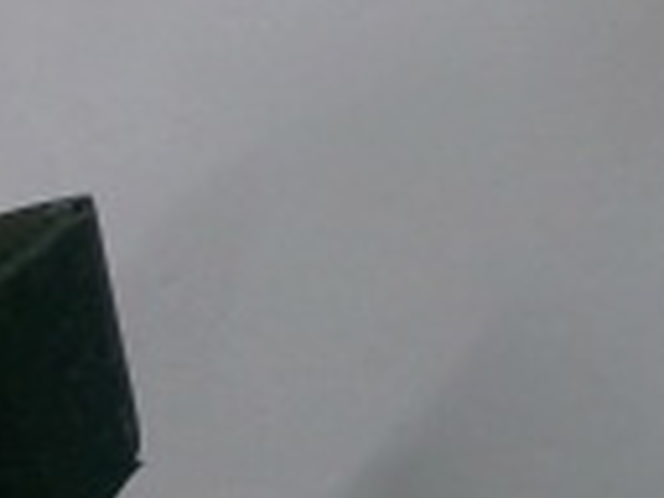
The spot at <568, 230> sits 0.129 meters from the camera.
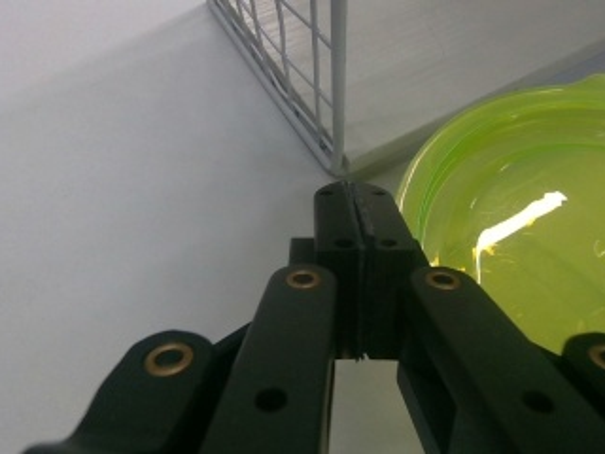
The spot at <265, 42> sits 0.210 meters from the camera.
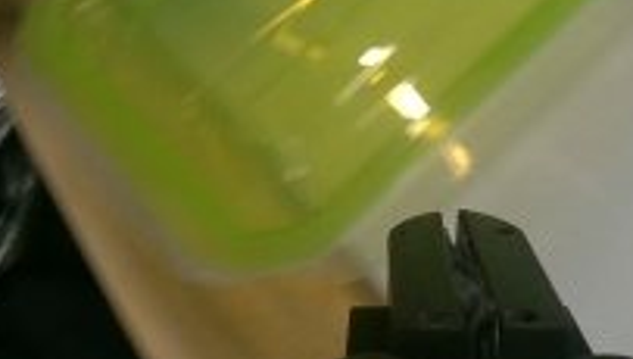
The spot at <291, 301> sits 0.172 meters from the camera.
